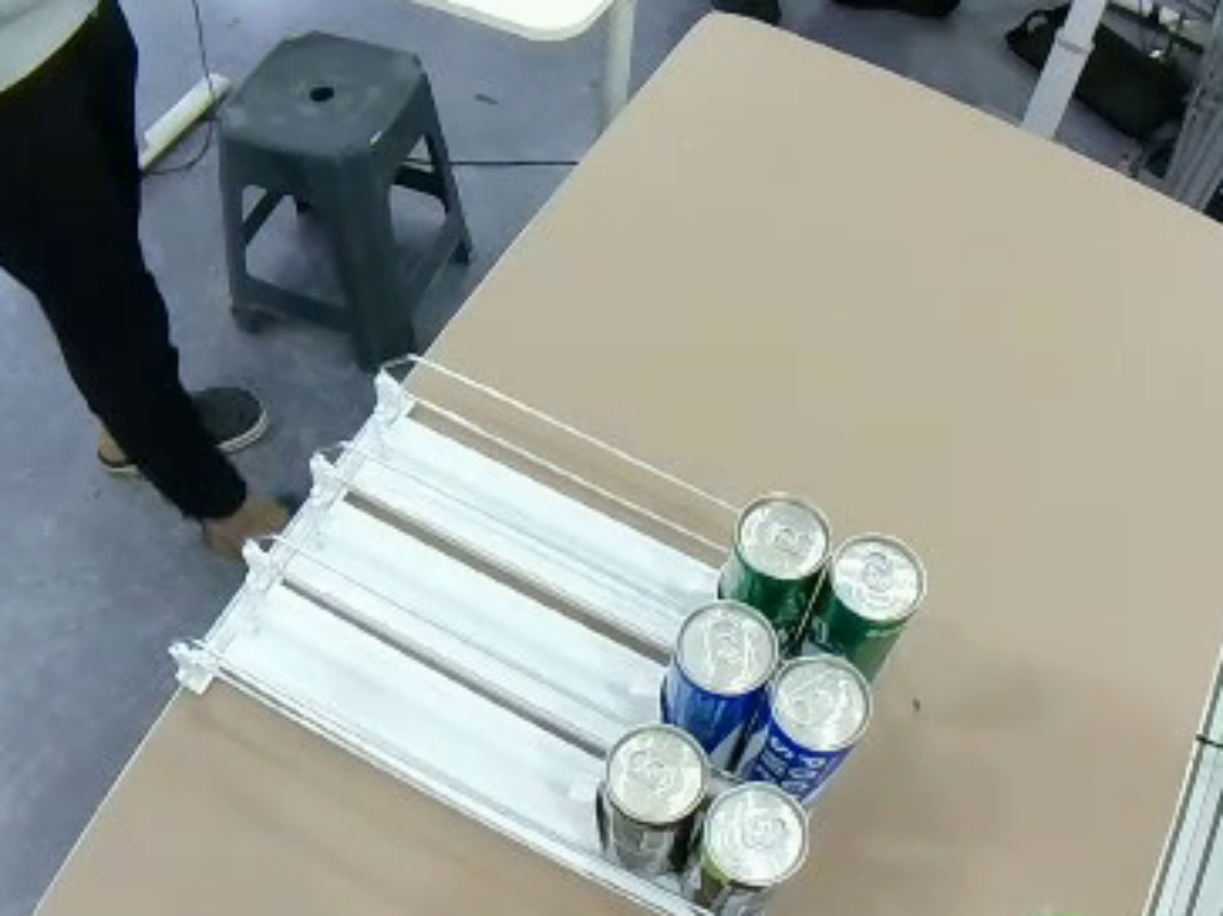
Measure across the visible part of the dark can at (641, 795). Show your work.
Real size ≈ 4.7 cm
Edge pixels: (602, 783), (695, 813)
Apparent size = √((695 - 602)² + (813 - 783)²) = 98 px
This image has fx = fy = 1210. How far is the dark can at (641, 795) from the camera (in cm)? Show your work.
Depth = focal length · real size / apparent size = 1210 · 4.7 / 98 = 58.0 cm
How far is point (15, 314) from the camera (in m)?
1.874
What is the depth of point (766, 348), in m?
0.870
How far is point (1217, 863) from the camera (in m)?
0.868
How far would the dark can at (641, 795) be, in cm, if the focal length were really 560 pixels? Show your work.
Depth = focal length · real size / apparent size = 560 · 4.7 / 98 = 26.9 cm
